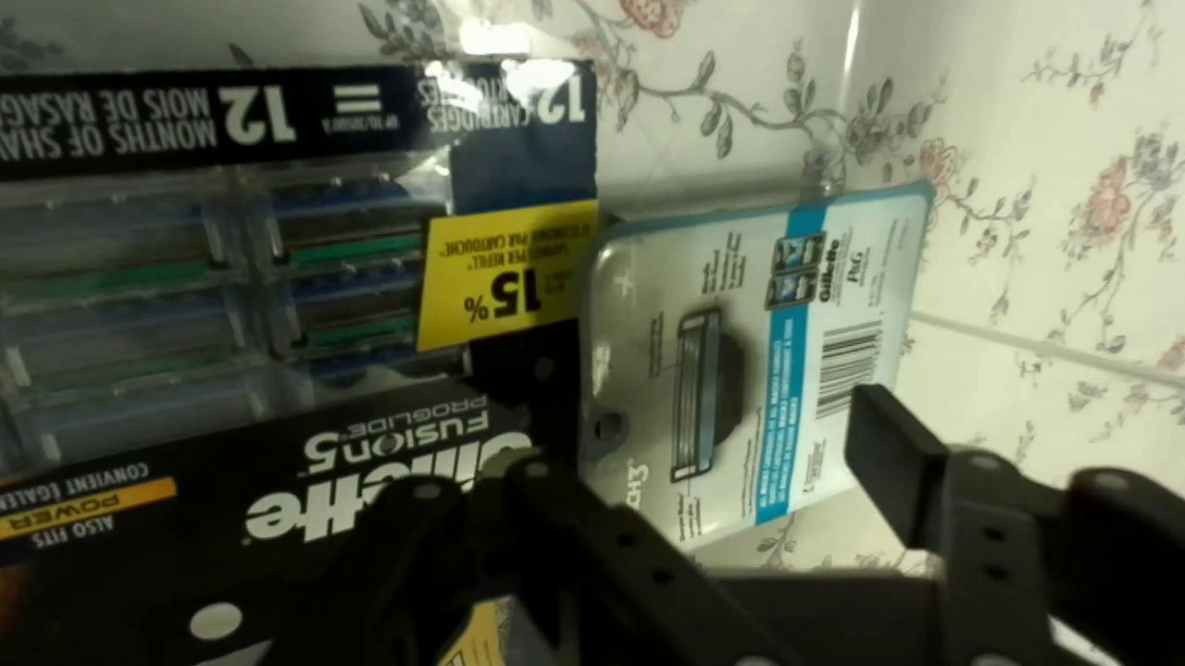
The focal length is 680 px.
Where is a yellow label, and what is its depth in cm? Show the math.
Pixel: (507, 252)
Opposite edges: (499, 211), (513, 330)
Apparent size = √((513 - 499)² + (330 - 211)²) = 120 px
True size ≈ 2.9 cm
Depth = focal length × true size / apparent size = 680 × 2.9 / 120 = 16.4 cm
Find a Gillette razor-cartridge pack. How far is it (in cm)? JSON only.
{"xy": [746, 306], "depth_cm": 16.5}
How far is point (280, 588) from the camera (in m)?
0.161
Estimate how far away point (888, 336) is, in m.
0.196
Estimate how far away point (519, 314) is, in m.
0.164
